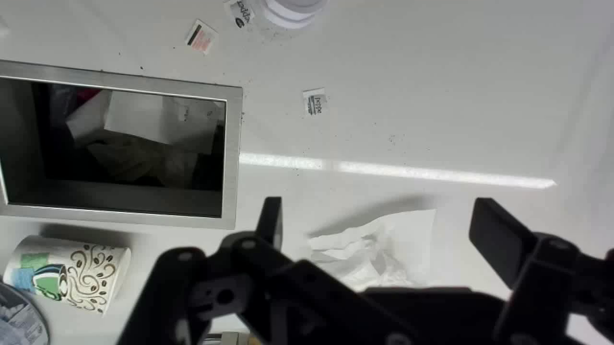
Of the spot at (x=318, y=282) and the crumpled napkin at (x=374, y=248), the camera is farther from the crumpled napkin at (x=374, y=248).
Judging by eye, the spot at (x=115, y=33) is 373 mm from the camera.
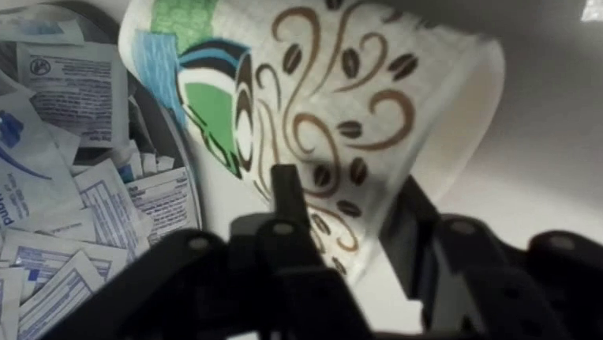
Of the spot at (x=507, y=260) and the cup at (x=305, y=55), the camera is farther from the cup at (x=305, y=55).
Judging by eye, the spot at (x=23, y=67) is 254 mm from the camera.
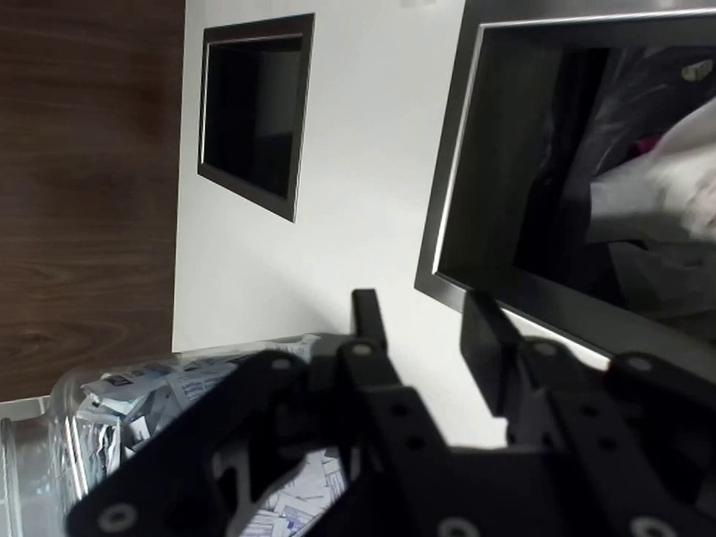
Of the white counter at (x=360, y=239) and the spot at (x=441, y=93), the camera is farther from the white counter at (x=360, y=239).
Judging by eye, the spot at (x=664, y=311) is 452 mm from the camera.
